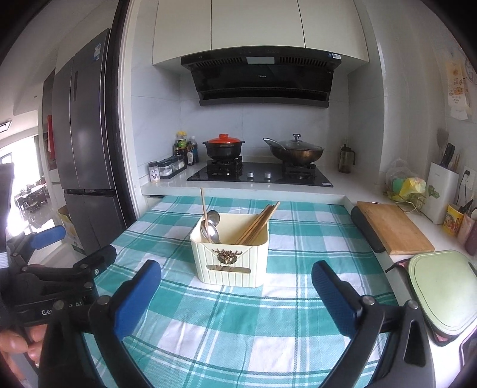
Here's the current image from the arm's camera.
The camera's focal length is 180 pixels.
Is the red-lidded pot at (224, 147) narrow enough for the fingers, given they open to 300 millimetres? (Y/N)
Y
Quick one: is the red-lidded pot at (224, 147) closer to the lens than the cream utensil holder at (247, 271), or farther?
farther
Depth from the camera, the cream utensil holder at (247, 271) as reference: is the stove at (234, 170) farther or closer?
farther
